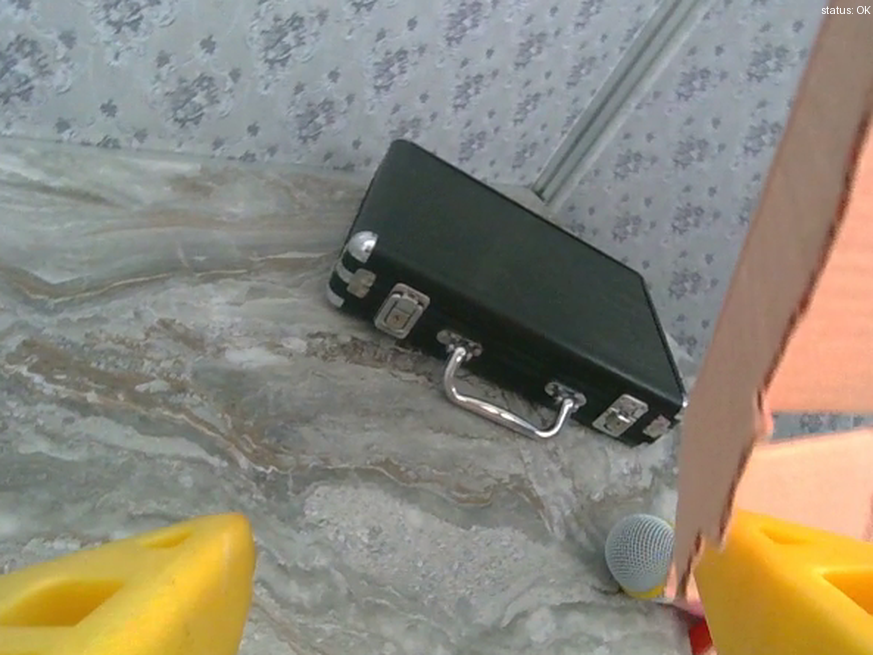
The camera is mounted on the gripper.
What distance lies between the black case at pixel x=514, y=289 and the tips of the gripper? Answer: 14.1in
